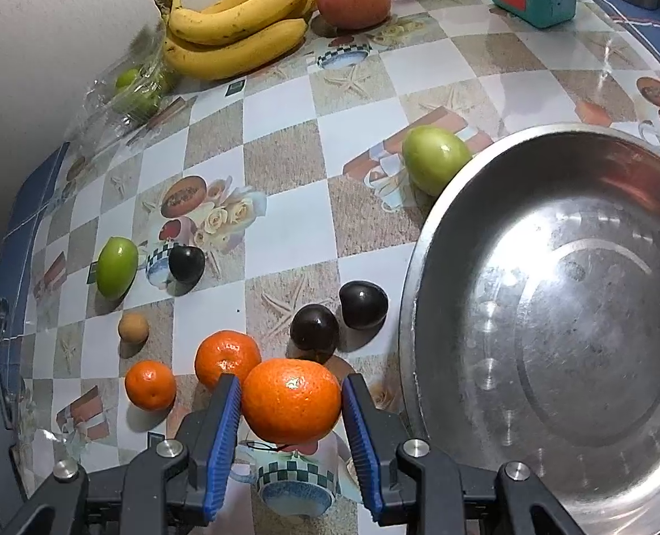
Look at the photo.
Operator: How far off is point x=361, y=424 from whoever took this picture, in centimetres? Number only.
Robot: 9.0
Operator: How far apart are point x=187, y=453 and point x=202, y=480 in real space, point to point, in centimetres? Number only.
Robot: 0.9
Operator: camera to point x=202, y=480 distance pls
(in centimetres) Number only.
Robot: 6.4
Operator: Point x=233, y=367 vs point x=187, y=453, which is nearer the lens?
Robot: point x=187, y=453
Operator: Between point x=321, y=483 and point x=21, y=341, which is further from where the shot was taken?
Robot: point x=21, y=341
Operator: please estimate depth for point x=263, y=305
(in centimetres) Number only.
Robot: 22.5
